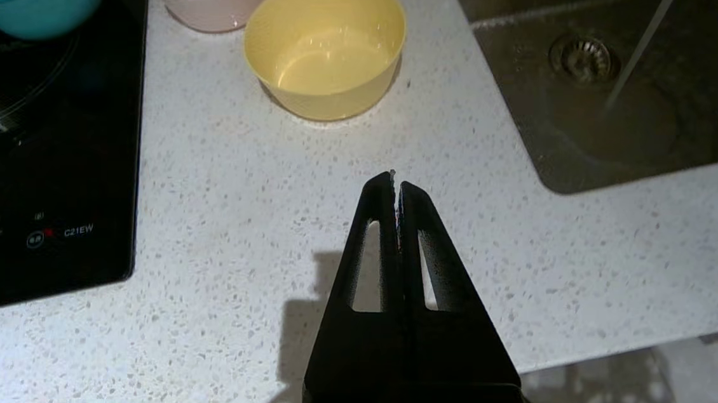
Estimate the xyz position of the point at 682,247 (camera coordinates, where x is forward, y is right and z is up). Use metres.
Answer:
(0.273, 0.213, -0.030)

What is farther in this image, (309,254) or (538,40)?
(538,40)

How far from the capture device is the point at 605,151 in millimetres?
525

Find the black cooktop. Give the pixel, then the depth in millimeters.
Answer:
(26, 162), 337 millimeters

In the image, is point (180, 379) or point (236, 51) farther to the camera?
point (236, 51)

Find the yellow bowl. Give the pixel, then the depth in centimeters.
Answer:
(325,46), 37.3 centimeters

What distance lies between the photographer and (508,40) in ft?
2.064

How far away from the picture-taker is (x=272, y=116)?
35.1 cm

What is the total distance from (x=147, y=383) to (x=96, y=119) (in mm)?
225

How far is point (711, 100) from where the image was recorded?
53.9 centimetres

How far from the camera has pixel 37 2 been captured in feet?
1.186

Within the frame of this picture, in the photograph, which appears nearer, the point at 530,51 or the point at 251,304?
the point at 251,304

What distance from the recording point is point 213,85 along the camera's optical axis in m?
0.374

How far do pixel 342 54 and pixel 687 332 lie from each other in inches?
12.65

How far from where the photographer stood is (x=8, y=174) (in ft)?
1.093

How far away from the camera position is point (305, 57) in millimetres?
371

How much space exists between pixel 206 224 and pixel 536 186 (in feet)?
0.812

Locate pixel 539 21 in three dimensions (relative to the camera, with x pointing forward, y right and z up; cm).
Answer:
(63.8, 27.7, 27.7)

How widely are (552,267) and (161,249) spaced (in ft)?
0.918
